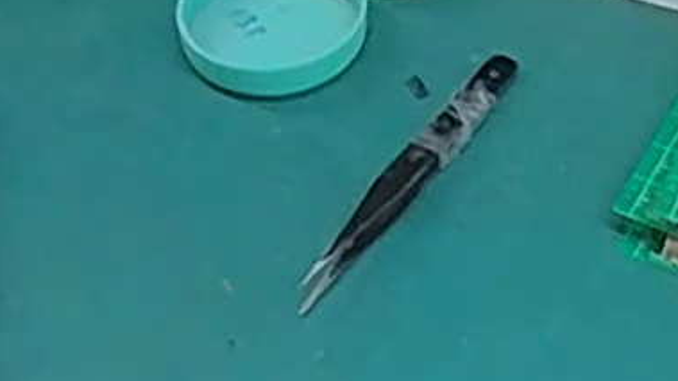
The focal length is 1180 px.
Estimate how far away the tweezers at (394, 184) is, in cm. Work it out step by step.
Edge pixels: (516, 61), (302, 290)
Real size across the view ≈ 9.7 cm
Size in pixels = sqrt((516 - 302)^2 + (290 - 61)^2) = 313 px
Distance from the camera = focal length * real size / size in pixels = 1180 * 9.7 / 313 = 36.6 cm
